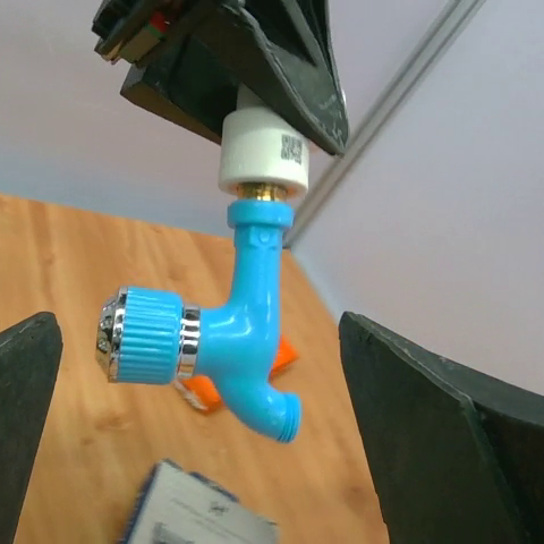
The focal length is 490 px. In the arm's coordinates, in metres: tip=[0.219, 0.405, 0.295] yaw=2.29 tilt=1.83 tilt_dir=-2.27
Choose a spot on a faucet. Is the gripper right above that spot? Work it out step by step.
Faucet: at (168, 339)
Spot straight below the gripper: below the picture
Error right in the picture ≈ 0.003 m
Error up in the picture ≈ 0.015 m
Picture right, in the arm's axes = (cos(yaw), sin(yaw)) = (cos(2.29), sin(2.29)) = (-0.659, 0.752)
Picture up, in the arm's axes = (-sin(yaw), cos(yaw)) = (-0.752, -0.659)
Move = error right × picture right + error up × picture up = 0.003 × (-0.659, 0.752) + 0.015 × (-0.752, -0.659) = (-0.013, -0.008) m
Target = tip + move = (0.219, 0.405) + (-0.013, -0.008) = (0.206, 0.397) m
Distance to move = √((-0.013)² + (-0.008)²) = 0.015 m
Lined up (within 0.02 m)? 0.015 < 0.02, so yes
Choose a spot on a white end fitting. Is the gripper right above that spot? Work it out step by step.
White end fitting: at (264, 150)
Spot straight below the gripper: below the picture
Error right in the picture ≈ 0.008 m
Error up in the picture ≈ 0.064 m
Picture right, in the arm's axes = (cos(yaw), sin(yaw)) = (cos(2.29), sin(2.29)) = (-0.659, 0.752)
Picture up, in the arm's axes = (-sin(yaw), cos(yaw)) = (-0.752, -0.659)
Move = error right × picture right + error up × picture up = 0.008 × (-0.659, 0.752) + 0.064 × (-0.752, -0.659) = (-0.053, -0.036) m
Target = tip + move = (0.219, 0.405) + (-0.053, -0.036) = (0.166, 0.369) m
Distance to move = √((-0.053)² + (-0.036)²) = 0.064 m
Lined up (within 0.02 m)? 0.064 ≥ 0.02, so no
